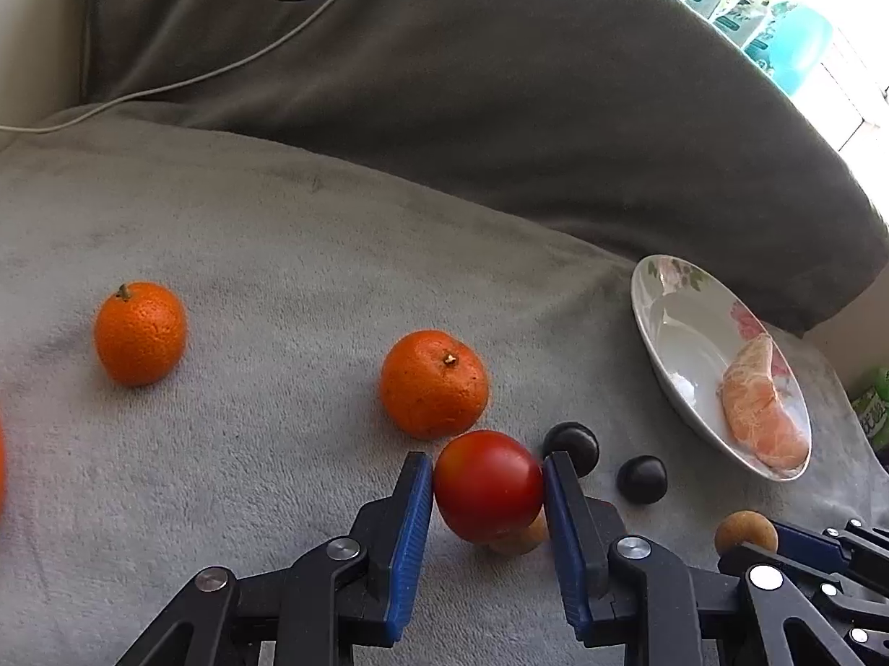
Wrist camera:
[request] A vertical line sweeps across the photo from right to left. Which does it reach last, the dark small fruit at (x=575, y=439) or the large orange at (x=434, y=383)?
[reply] The large orange.
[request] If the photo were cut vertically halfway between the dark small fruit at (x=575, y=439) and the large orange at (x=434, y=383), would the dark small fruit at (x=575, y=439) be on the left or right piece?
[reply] Right.
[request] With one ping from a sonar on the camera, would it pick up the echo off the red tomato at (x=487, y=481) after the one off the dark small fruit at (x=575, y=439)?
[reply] No.
